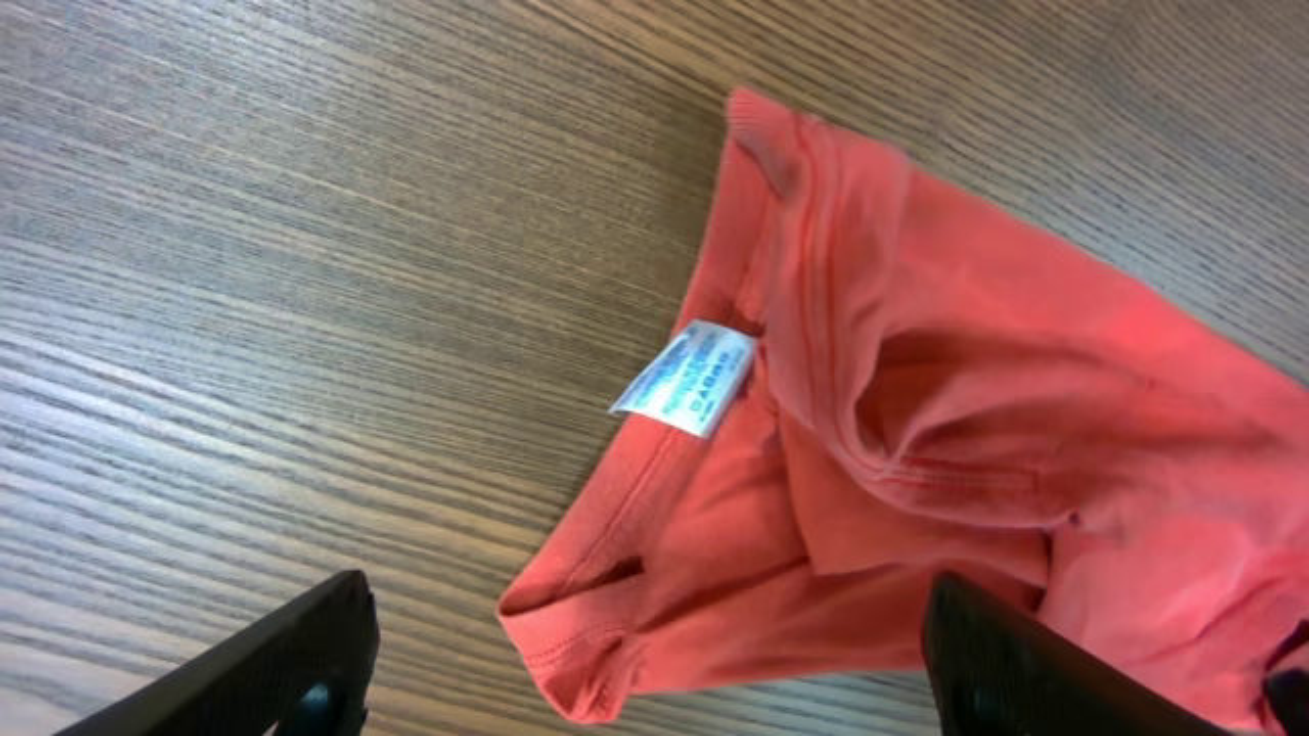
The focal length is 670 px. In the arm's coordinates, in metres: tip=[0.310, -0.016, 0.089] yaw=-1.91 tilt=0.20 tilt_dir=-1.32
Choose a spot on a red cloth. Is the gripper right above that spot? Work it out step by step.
Red cloth: pixel (997, 426)
Spot straight below the gripper: (594, 366)
Offset right in the image ~ 0.117 m
Offset up in the image ~ -0.017 m
Image right, in the arm's axes = (cos(yaw), sin(yaw)) = (cos(-1.91), sin(-1.91)) = (-0.333, -0.943)
Image up, in the arm's axes = (-sin(yaw), cos(yaw)) = (0.943, -0.333)
Move = offset right * image right + offset up * image up = 0.117 * (-0.333, -0.943) + (-0.017) * (0.943, -0.333) = (-0.055, -0.105) m
New position = tip + move = (0.310, -0.016) + (-0.055, -0.105) = (0.255, -0.121) m
Length of the move = sqrt((-0.055)**2 + (-0.105)**2) = 0.119 m
Lined up (within 0.02 m)? 0.119 >= 0.02, so no
